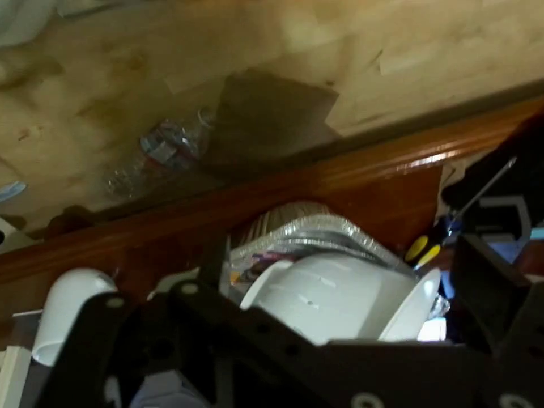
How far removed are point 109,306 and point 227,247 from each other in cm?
5.2

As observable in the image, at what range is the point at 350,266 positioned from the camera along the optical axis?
16.63 inches

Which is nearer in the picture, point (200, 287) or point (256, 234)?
point (200, 287)

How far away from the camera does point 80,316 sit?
0.330 feet

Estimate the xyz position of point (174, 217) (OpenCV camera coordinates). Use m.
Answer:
(-0.114, 0.016, 0.482)

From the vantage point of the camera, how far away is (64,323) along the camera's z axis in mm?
446

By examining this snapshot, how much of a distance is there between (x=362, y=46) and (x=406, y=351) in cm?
45.7

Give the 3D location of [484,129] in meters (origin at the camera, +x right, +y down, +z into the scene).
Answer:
(0.223, -0.078, 0.444)

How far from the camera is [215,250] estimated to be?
0.456ft

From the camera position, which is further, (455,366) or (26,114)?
(26,114)

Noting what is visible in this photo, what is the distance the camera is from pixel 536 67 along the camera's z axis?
21.20 inches

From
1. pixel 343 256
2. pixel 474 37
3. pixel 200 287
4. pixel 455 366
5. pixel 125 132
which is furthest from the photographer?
pixel 125 132

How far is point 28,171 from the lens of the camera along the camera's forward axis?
23.08 inches

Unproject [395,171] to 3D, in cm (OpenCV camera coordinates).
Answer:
(13.2, -3.5, 45.0)

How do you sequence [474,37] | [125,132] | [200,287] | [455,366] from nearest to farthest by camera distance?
[455,366] → [200,287] → [474,37] → [125,132]

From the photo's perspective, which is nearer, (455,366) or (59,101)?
(455,366)

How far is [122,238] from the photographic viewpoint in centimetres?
48.7

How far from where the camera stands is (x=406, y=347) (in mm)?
96

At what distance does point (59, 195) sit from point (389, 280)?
1.633 ft

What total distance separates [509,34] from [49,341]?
62.6 cm

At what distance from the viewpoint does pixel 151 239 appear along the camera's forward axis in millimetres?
482

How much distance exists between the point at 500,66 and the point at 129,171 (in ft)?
1.70

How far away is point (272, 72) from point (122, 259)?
29.3 cm
